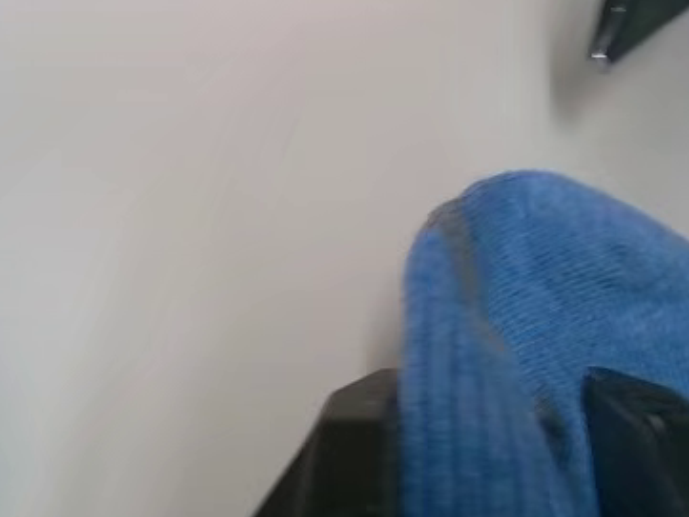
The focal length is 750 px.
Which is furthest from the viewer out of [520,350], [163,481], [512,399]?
[163,481]

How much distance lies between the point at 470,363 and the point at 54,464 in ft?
0.265

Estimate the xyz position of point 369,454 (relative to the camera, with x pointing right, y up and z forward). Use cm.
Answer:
(0.2, -1.8, 6.9)

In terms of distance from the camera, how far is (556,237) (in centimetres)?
11.2

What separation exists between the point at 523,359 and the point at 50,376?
0.087 metres

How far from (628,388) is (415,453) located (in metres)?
0.027

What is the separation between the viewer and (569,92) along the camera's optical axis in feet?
0.573

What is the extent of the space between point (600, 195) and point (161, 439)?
0.272 feet

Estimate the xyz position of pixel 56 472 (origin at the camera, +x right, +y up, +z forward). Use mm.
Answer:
(-47, -35, 127)

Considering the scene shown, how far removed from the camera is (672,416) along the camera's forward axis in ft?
0.231

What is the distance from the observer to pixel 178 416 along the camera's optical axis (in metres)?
0.131

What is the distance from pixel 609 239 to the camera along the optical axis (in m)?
0.111

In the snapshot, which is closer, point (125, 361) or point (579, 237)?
point (579, 237)

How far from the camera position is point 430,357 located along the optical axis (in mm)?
83

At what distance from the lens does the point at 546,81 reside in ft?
0.586

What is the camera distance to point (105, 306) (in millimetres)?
149

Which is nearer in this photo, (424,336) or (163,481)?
(424,336)

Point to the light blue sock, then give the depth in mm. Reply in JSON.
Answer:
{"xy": [628, 292], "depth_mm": 109}
